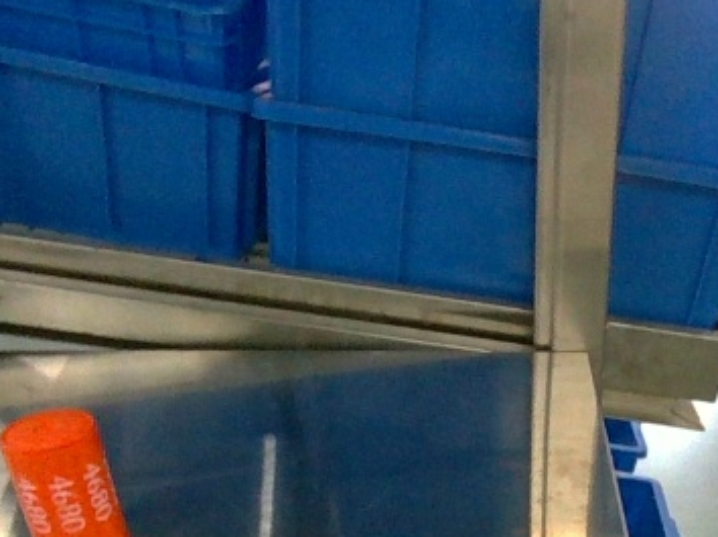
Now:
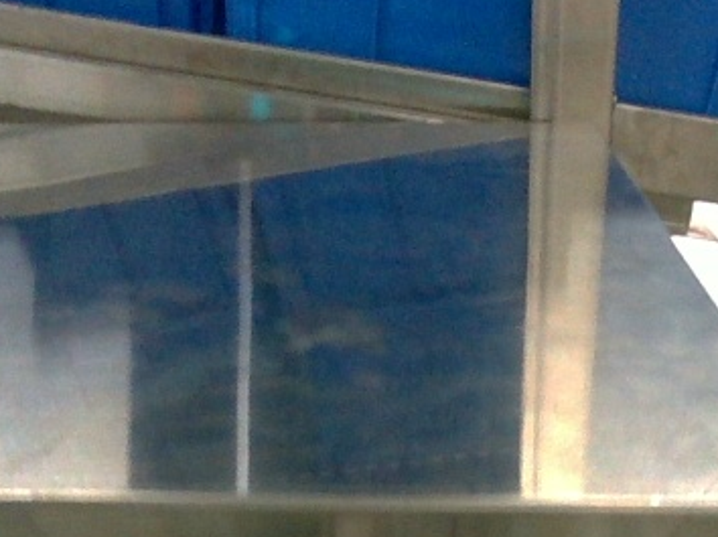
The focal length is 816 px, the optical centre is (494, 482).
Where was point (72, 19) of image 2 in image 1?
[138, 256]
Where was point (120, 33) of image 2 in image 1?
[179, 268]
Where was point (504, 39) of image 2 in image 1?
[512, 261]
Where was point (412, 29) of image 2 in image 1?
[431, 257]
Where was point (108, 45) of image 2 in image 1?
[168, 277]
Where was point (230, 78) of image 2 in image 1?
[273, 303]
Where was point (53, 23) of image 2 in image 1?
[122, 259]
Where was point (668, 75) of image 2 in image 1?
[655, 293]
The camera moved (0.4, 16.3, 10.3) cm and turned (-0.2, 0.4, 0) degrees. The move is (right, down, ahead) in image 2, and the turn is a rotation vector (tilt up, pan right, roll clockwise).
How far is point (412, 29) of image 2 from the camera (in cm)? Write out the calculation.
In image 1: (431, 257)
Lens distortion: small
Without the rotation = (431, 257) rotated by (0.2, -0.4, 0) degrees = (425, 254)
Shift in y = 254 − 29 = 225 px
Pixels from centre = 254 − 482 = -228 px
Depth = (focal length × move down − pixels from centre × move ahead) ÷ shift = (816 × 16.3 − (-228) × 10.3) ÷ 225 = (13300.8 − (-2348.4)) ÷ 225 = 15649.2 ÷ 225 = 69.6 cm
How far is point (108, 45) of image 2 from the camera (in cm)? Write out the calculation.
In image 1: (168, 277)
Lens distortion: small
Without the rotation = (168, 277) rotated by (0.2, -0.4, 0) degrees = (161, 273)
Shift in y = 273 − 45 = 228 px
Pixels from centre = 273 − 482 = -209 px
Depth = (focal length × move down − pixels from centre × move ahead) ÷ shift = (816 × 16.3 − (-209) × 10.3) ÷ 228 = (13300.8 − (-2152.7)) ÷ 228 = 15453.5 ÷ 228 = 67.8 cm
